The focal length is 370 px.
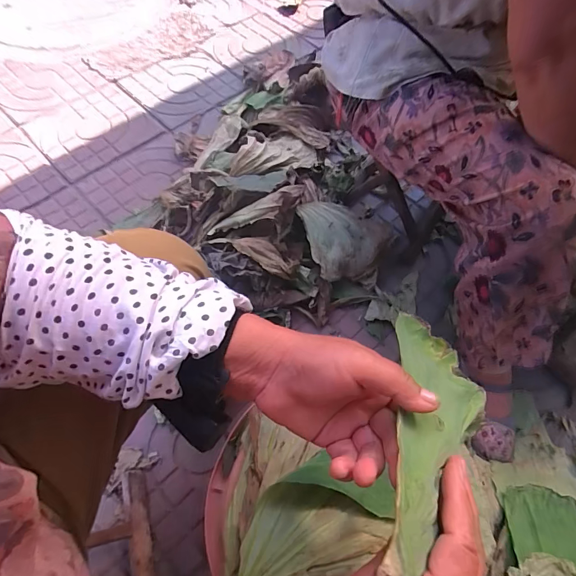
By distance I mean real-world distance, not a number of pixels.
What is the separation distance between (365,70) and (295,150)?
48.0cm

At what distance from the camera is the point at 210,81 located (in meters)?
1.32

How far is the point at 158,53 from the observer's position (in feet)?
4.59

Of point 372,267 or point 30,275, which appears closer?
point 30,275

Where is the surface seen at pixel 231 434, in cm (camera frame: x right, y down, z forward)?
(-10.3, 27.9, 70.4)

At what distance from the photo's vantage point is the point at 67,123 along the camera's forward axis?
121.1 centimetres

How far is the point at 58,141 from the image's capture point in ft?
3.85

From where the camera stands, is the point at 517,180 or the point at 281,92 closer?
the point at 517,180

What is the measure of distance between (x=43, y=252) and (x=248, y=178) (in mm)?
640

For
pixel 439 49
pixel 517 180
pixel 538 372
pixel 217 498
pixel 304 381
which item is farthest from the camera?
pixel 538 372

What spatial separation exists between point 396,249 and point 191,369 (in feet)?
2.41

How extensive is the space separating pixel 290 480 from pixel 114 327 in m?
0.29

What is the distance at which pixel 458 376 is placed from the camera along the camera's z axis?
0.35 metres

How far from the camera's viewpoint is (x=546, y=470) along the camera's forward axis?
0.63 meters

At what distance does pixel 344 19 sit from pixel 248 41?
1.02m

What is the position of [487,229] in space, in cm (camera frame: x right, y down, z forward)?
(26.8, -7.8, 48.5)

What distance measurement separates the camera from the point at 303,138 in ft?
3.51

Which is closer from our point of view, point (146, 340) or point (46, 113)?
point (146, 340)

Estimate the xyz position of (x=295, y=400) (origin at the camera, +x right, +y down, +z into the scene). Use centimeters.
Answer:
(0.6, 8.3, 27.0)

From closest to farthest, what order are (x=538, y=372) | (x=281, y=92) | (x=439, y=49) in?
1. (x=439, y=49)
2. (x=538, y=372)
3. (x=281, y=92)

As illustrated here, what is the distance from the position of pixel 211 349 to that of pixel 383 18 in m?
0.55

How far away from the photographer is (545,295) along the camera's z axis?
50.7 cm

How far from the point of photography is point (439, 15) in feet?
1.69
